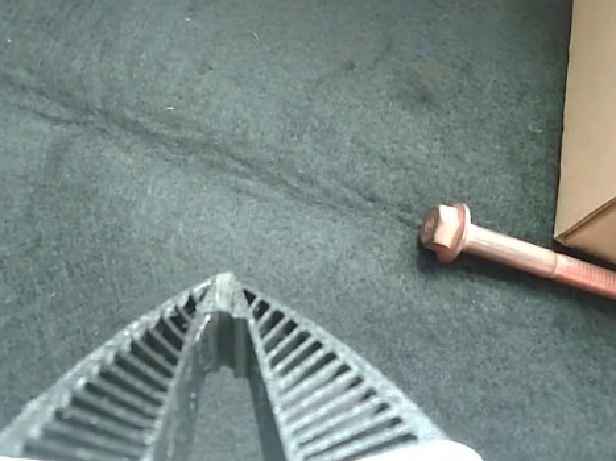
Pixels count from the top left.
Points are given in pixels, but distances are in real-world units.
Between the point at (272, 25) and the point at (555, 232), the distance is 12.6 centimetres.
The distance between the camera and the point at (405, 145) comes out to 21.5 centimetres.
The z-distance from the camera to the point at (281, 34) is 22.1 centimetres.
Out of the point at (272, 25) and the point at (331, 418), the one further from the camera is the point at (272, 25).
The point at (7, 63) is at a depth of 18.9 centimetres.
